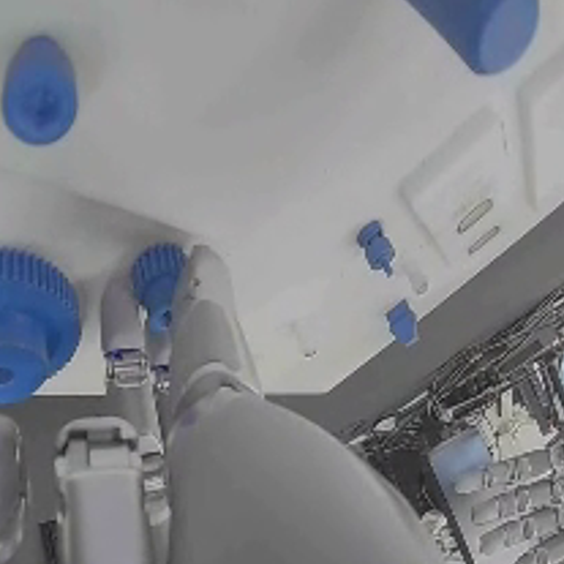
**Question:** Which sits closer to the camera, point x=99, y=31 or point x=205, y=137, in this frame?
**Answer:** point x=99, y=31

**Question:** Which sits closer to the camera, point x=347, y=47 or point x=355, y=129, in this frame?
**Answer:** point x=347, y=47

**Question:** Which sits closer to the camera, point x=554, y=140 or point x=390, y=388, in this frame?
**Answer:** point x=554, y=140

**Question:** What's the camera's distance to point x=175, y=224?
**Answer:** approx. 4.5 in

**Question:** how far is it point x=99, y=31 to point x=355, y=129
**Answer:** approx. 3.4 in

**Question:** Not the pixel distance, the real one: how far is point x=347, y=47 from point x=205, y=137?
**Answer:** approx. 1.7 in

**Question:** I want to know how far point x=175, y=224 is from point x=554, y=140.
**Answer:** approx. 7.6 in

